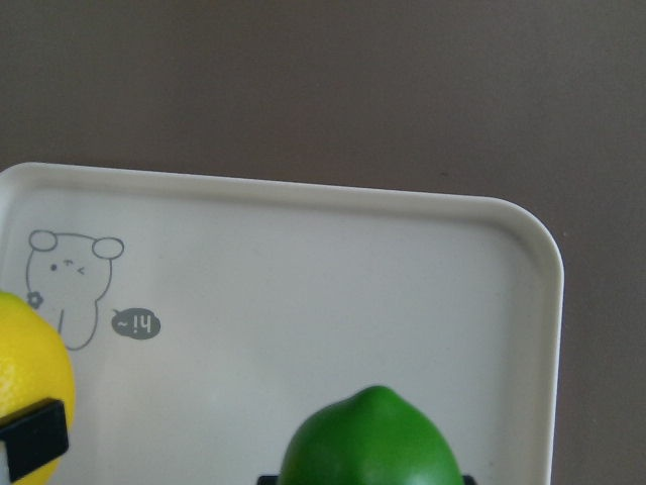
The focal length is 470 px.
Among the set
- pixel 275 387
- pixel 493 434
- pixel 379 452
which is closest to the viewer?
pixel 379 452

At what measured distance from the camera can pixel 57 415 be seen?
0.165m

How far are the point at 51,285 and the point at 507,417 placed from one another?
0.243m

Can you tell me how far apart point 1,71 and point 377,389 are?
0.952 feet

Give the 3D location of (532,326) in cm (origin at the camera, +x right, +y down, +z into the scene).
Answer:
(9.3, 3.8, 20.9)

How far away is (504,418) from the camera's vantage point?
0.208m

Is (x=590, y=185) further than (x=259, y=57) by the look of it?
No

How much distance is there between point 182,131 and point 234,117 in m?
0.031

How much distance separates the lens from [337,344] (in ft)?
0.740

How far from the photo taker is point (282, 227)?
23.8 centimetres

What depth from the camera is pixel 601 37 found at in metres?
0.223

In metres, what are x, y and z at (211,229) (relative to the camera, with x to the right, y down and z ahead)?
(-0.059, -0.006, 0.245)

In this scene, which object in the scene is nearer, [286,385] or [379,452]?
[379,452]

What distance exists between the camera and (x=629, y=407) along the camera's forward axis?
0.202m

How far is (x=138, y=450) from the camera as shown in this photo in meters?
0.237

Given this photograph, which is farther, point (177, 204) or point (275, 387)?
point (177, 204)

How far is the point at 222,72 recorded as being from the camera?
0.258 m

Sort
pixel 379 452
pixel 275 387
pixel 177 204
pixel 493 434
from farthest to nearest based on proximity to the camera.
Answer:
1. pixel 177 204
2. pixel 275 387
3. pixel 493 434
4. pixel 379 452

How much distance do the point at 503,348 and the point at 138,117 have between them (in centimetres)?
22.6

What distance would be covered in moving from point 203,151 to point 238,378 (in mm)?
121

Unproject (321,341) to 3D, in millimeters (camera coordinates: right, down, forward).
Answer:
(-1, 49, 227)

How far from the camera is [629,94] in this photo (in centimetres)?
21.8

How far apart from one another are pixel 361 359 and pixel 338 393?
2.0 cm
